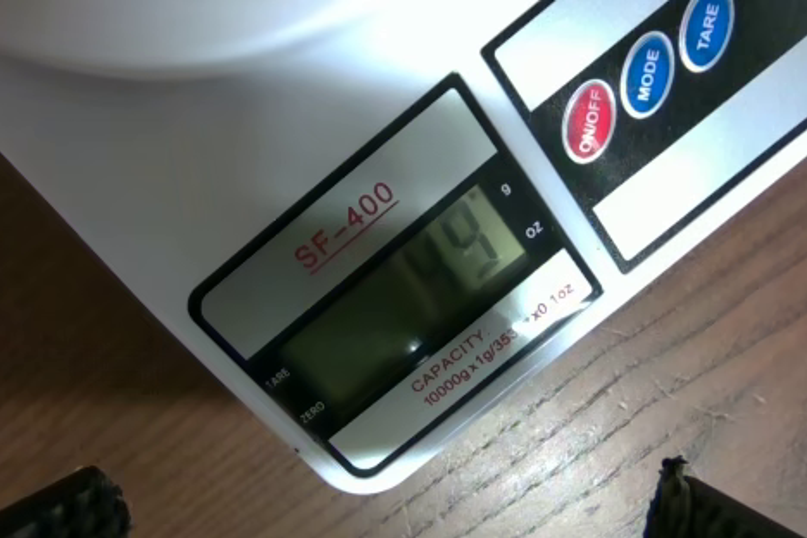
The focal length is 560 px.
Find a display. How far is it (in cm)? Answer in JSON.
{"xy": [404, 302], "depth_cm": 11.4}
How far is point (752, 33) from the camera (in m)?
0.111
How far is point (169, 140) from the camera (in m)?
0.100
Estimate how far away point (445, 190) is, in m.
0.109
